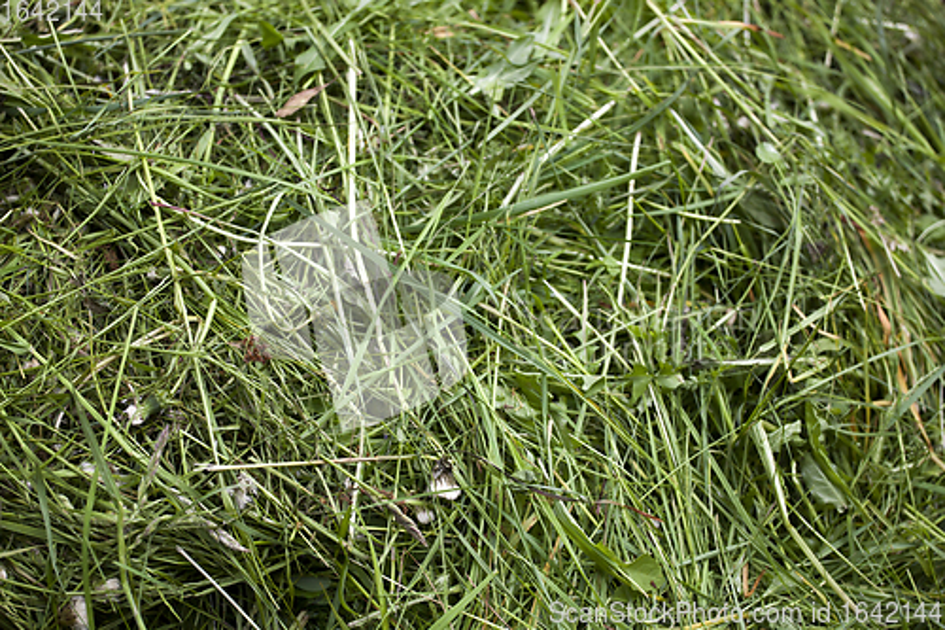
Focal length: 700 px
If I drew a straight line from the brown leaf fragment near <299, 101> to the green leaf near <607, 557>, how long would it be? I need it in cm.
Roughly 25.5 centimetres
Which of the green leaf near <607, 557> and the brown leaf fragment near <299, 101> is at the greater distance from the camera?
The brown leaf fragment
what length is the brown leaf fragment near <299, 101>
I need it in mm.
Roughly 30 millimetres
